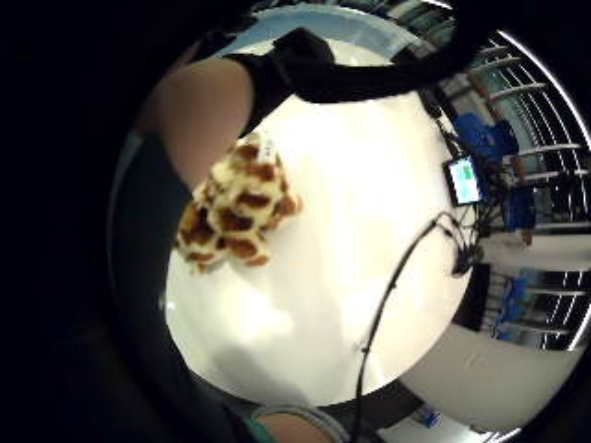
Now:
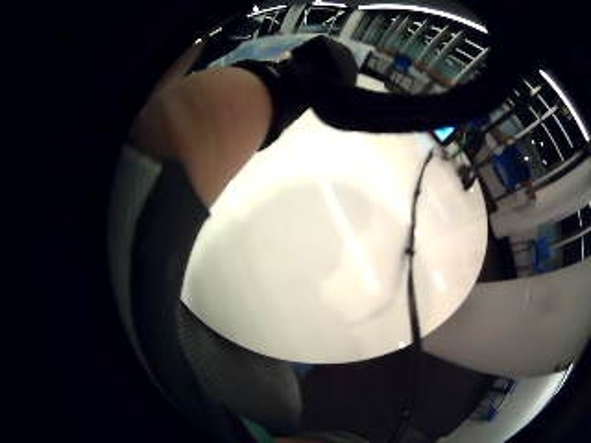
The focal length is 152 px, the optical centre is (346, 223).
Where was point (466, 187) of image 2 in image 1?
[456, 271]
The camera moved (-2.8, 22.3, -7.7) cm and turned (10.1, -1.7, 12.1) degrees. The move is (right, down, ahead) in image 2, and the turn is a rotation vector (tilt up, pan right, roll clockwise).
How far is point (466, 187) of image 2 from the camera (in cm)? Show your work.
Same point in image 1: (456, 271)
Lens distortion: too large to triangulate
Depth ≈ 36.1 cm
